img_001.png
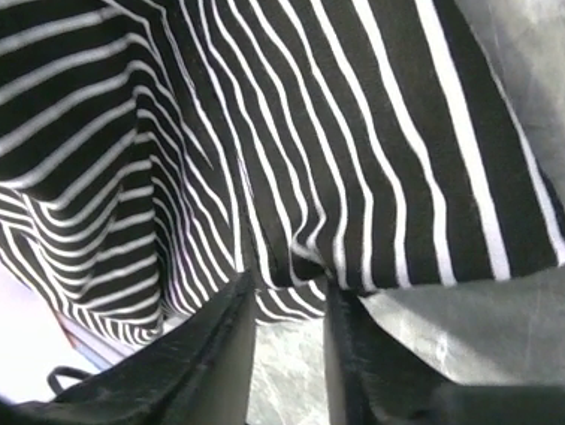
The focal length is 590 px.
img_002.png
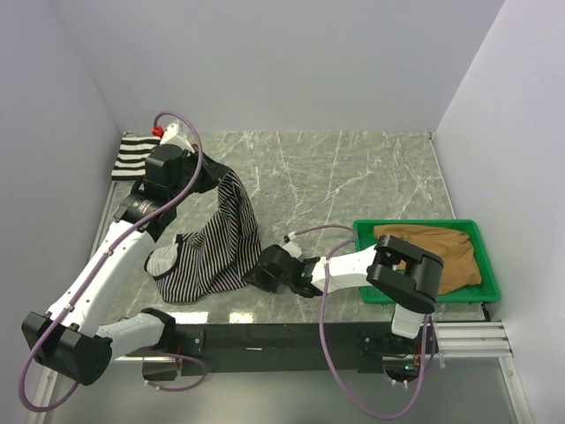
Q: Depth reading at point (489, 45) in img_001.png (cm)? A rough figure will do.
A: It's 9 centimeters away.
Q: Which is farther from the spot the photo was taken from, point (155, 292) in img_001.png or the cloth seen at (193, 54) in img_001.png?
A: Point (155, 292) in img_001.png is more distant.
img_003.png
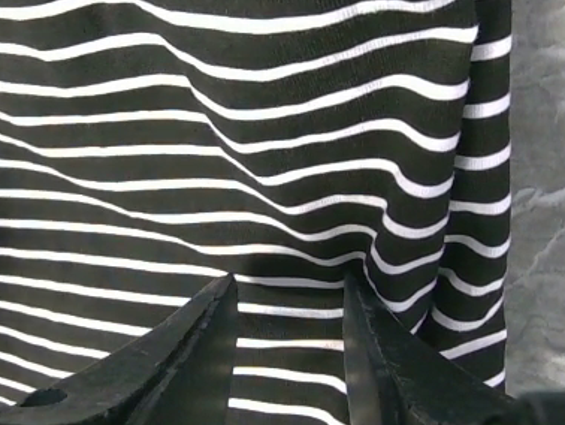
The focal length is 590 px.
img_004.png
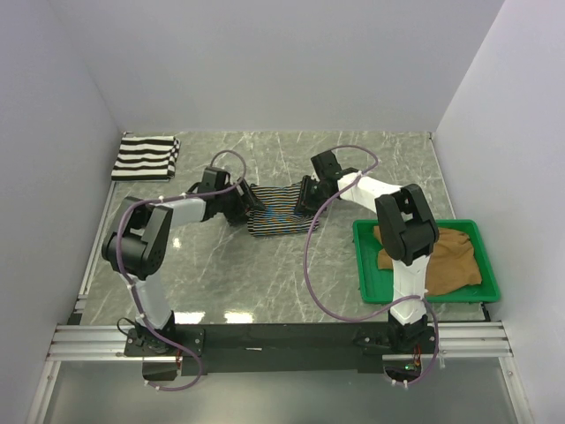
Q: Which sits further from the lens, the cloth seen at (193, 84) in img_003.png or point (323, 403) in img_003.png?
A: The farther one is point (323, 403) in img_003.png.
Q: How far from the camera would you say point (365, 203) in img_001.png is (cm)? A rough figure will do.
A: 13 centimeters, roughly.
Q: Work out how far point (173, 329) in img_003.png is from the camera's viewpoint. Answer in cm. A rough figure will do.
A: 11 centimeters.
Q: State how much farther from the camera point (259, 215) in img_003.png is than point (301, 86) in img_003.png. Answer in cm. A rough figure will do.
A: Roughly 3 centimeters.
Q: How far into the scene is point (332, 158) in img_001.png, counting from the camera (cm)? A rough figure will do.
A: I'd estimate 13 centimeters.
